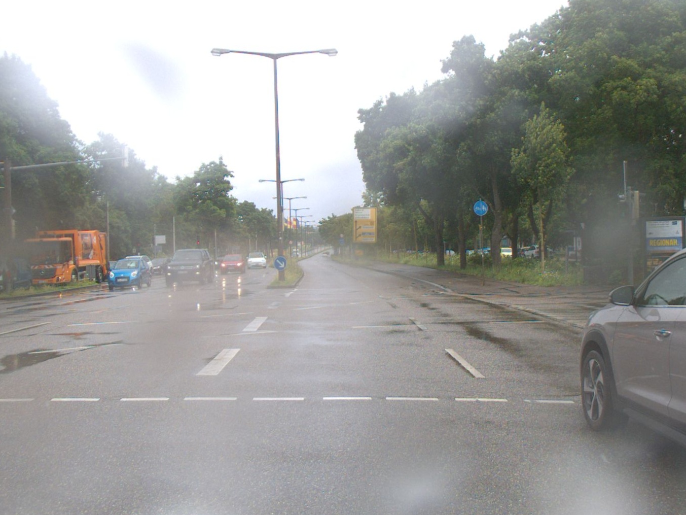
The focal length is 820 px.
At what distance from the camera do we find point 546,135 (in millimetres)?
34022

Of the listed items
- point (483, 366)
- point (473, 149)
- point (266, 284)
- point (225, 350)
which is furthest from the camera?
point (473, 149)

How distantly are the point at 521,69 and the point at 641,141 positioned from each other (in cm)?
894

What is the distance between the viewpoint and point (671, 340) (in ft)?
18.9

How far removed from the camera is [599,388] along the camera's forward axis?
7204 millimetres

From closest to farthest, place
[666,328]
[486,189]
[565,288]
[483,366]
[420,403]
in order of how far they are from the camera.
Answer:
[666,328] < [420,403] < [483,366] < [565,288] < [486,189]

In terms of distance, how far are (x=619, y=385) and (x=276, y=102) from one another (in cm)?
3100

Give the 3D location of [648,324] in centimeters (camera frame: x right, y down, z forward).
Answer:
(233, 49, 624)

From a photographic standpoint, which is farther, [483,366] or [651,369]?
[483,366]

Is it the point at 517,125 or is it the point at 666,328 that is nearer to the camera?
the point at 666,328

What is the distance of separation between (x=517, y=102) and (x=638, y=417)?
35.2 metres

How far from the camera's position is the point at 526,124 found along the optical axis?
39.7 meters

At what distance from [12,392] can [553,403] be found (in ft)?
18.9

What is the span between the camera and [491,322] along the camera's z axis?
16.6 metres

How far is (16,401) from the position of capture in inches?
327

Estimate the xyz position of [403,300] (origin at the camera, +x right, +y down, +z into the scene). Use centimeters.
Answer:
(186, 124, 2510)

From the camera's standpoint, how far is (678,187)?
128 ft

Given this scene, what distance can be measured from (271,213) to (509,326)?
21689 mm

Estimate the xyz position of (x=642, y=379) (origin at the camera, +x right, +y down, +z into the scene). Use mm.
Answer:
(2273, 879, 6209)

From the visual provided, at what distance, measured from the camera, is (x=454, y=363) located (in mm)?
11032

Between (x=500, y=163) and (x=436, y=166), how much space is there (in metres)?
3.28

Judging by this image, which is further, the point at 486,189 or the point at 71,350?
the point at 486,189

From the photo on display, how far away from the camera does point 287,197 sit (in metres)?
36.2
